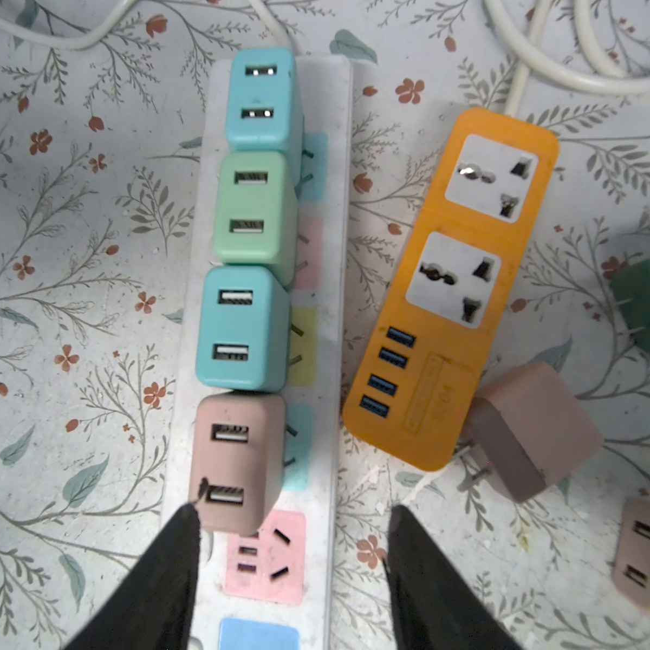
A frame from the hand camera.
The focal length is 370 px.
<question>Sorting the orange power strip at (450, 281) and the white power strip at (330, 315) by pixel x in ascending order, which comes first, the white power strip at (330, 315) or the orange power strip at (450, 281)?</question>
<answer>The white power strip</answer>
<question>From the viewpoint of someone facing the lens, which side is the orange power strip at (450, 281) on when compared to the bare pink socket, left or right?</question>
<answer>Left</answer>
